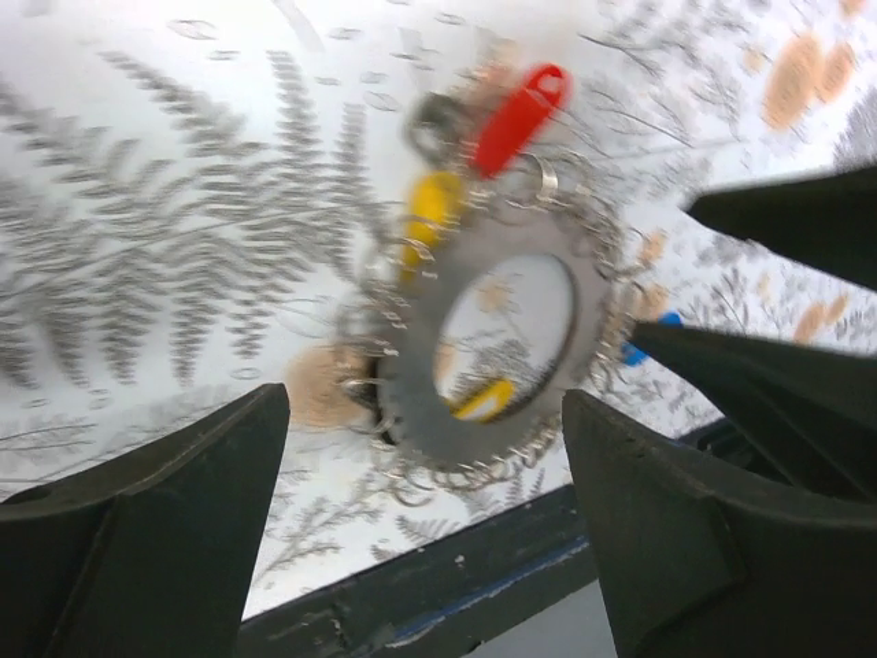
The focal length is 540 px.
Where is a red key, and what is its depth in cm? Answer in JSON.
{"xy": [543, 92], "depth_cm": 19.0}
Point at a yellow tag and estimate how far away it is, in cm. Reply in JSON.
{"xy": [483, 407], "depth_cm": 26.3}
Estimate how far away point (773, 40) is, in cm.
26.4
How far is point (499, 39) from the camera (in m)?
0.19
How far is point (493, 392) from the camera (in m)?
0.26
